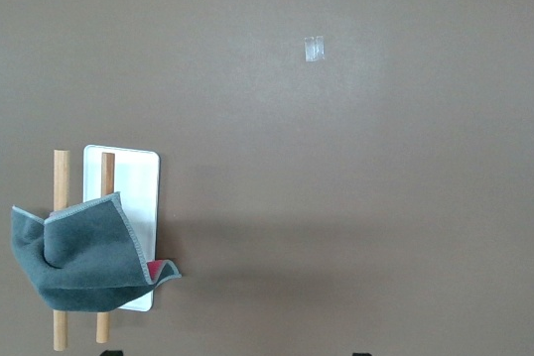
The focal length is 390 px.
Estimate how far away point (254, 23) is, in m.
0.508
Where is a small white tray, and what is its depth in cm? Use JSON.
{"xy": [136, 166], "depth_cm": 54.5}
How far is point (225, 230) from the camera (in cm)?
56.4
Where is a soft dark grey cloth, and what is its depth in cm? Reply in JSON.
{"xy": [80, 257], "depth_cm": 43.6}
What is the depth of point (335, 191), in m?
0.546
